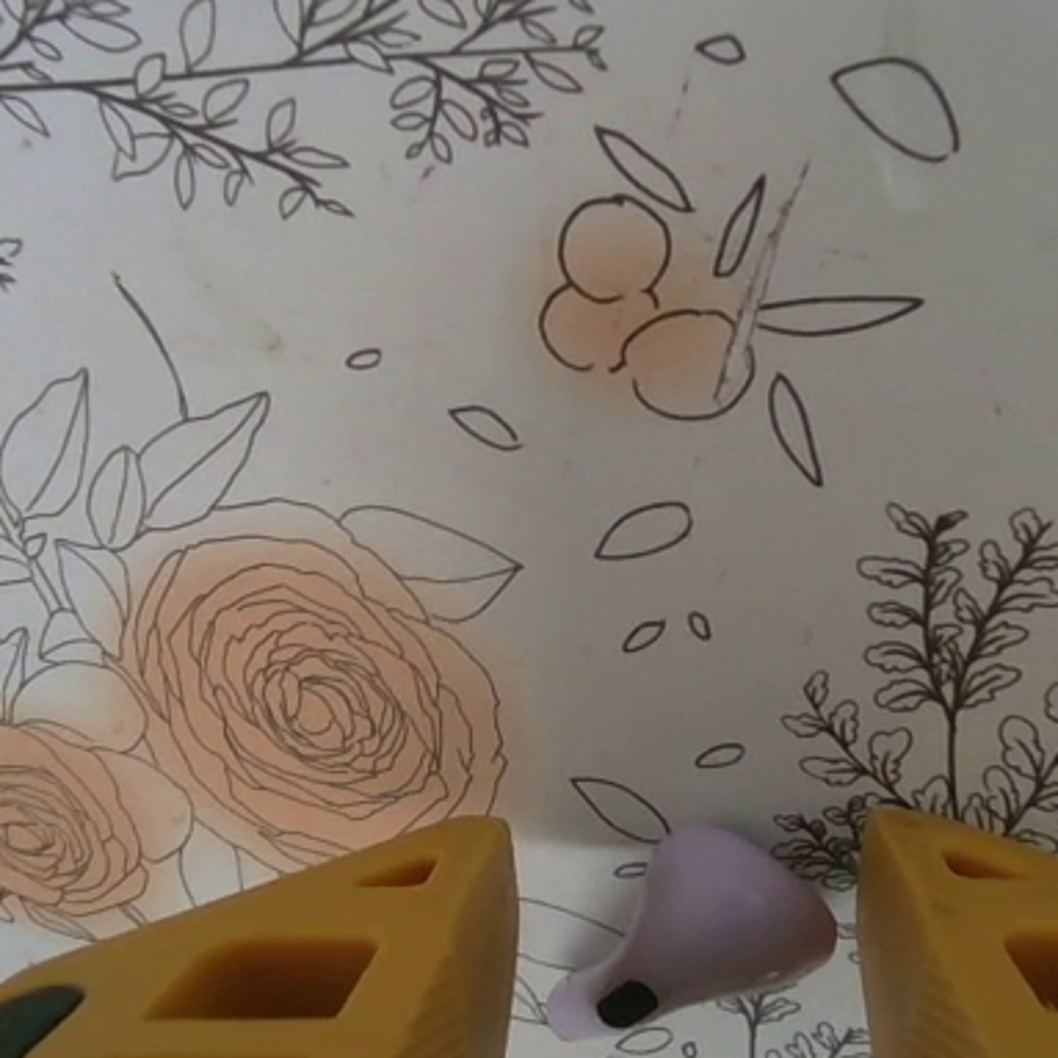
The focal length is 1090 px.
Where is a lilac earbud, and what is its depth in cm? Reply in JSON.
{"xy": [725, 924], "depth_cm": 8.9}
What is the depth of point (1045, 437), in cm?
7.6
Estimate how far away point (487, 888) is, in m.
0.08
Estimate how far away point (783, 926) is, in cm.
9.0
